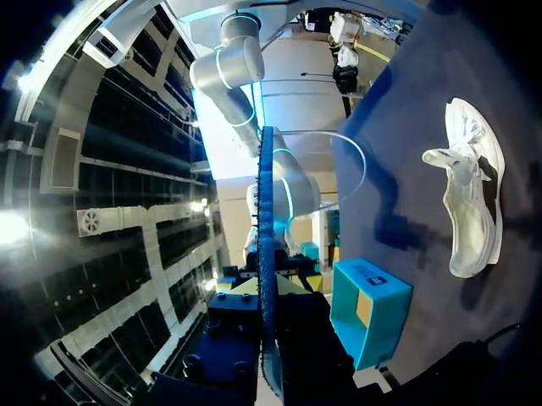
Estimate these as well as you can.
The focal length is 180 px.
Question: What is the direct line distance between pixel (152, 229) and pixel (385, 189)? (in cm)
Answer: 468.4

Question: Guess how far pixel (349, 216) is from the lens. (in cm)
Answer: 85.3

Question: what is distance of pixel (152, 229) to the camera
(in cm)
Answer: 376.0

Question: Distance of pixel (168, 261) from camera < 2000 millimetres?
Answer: Nope

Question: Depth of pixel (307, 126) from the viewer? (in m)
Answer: 2.098

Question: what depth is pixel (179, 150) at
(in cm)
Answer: 471.5

